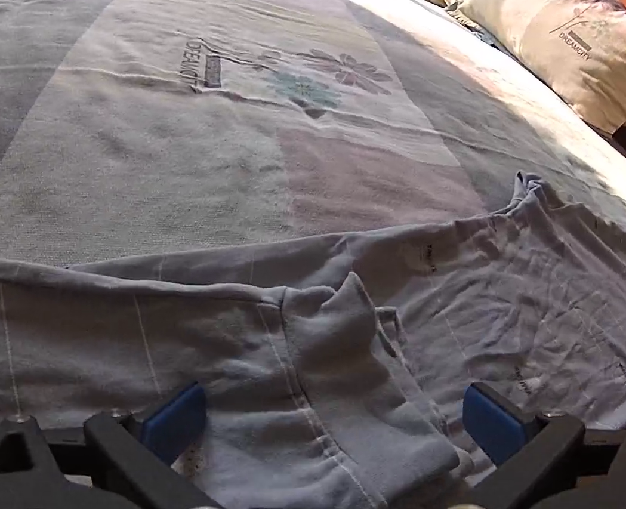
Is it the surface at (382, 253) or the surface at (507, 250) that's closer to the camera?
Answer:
the surface at (382, 253)
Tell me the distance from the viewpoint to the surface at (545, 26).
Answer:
87.6 centimetres
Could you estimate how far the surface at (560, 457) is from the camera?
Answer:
7.0 centimetres
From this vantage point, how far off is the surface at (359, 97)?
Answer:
41.1 centimetres
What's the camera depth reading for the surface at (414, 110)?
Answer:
43.7 centimetres
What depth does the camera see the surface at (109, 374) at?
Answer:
14.0 centimetres
